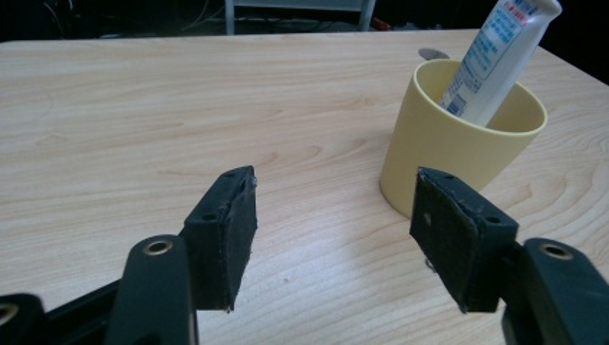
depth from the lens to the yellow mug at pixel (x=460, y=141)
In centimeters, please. roughly 18 centimeters
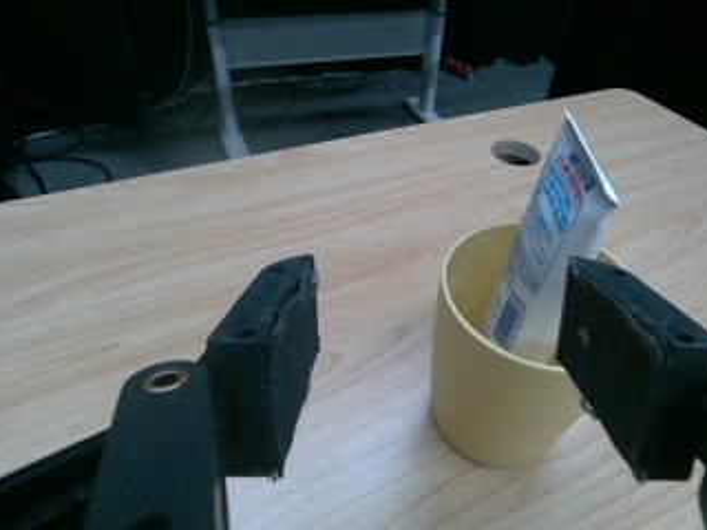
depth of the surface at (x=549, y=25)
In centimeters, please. roughly 225 centimeters
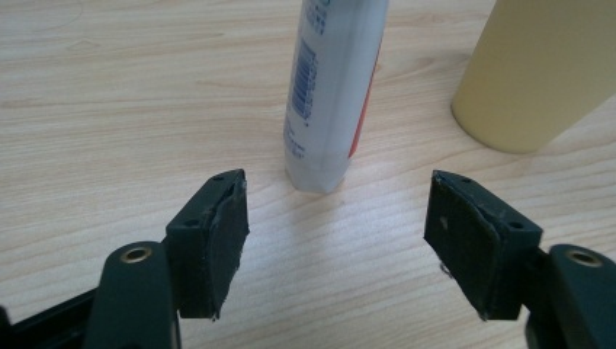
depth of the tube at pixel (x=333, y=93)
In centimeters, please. roughly 12 centimeters
